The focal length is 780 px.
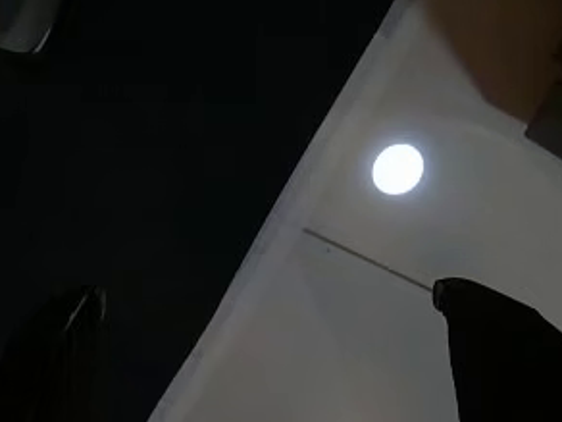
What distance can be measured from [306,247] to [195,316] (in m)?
0.113

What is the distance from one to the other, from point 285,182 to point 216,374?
19.8 centimetres

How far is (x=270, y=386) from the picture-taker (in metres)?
0.727

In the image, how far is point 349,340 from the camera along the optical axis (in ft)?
2.373

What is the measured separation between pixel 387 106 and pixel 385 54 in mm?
43

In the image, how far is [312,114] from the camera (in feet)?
2.039

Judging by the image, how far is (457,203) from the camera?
0.694m

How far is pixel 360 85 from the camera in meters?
0.646

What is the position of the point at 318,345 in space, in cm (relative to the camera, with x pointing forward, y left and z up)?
(72.0, -3.3, -12.1)

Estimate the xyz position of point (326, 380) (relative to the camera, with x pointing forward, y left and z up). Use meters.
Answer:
(0.735, -0.040, -0.155)

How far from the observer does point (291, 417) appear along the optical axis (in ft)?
2.436

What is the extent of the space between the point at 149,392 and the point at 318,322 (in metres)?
0.163

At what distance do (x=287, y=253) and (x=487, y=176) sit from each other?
184mm

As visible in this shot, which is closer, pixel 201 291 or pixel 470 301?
pixel 470 301

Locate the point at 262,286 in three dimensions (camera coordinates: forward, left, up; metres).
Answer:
(0.691, 0.017, -0.065)

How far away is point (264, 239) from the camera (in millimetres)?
678

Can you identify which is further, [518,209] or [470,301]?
[518,209]

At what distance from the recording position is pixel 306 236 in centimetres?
68.2

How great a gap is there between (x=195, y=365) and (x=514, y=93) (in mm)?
363

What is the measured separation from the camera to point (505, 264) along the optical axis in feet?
2.374

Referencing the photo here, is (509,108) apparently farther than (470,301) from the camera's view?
Yes
